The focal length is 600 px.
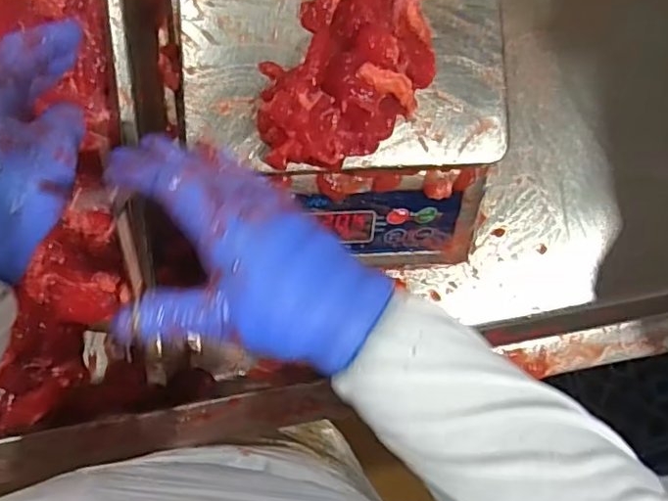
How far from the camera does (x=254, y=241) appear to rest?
33.0cm

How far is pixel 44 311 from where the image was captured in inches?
18.82

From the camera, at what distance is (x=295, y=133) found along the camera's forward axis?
384 mm

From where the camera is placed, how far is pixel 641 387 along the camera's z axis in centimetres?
115.6

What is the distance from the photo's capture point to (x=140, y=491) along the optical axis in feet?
0.820

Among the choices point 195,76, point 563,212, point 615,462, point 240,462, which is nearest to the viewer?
point 615,462

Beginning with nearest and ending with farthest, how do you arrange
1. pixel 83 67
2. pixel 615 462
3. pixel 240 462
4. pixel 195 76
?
pixel 615 462, pixel 240 462, pixel 195 76, pixel 83 67

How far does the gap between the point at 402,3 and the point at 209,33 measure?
0.437 feet

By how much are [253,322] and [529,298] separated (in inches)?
12.77

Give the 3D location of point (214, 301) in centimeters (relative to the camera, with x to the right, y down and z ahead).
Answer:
(-6.6, 2.8, 32.8)

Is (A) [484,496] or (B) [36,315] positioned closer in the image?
(A) [484,496]

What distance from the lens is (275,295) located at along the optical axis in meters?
0.330

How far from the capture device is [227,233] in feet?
1.072

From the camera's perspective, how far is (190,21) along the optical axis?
403 millimetres

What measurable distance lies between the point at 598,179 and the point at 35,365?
20.55 inches

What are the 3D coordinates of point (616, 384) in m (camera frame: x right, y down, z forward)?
(0.508, 0.242, 1.158)

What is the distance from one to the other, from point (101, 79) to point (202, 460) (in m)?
0.314

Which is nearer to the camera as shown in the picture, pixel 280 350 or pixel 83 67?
pixel 280 350

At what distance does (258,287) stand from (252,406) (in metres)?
0.193

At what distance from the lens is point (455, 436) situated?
319 millimetres

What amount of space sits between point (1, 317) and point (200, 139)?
6.58 inches

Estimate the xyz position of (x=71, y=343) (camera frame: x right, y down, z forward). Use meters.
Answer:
(-0.222, 0.079, 0.491)

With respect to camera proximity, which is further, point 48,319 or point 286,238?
point 48,319
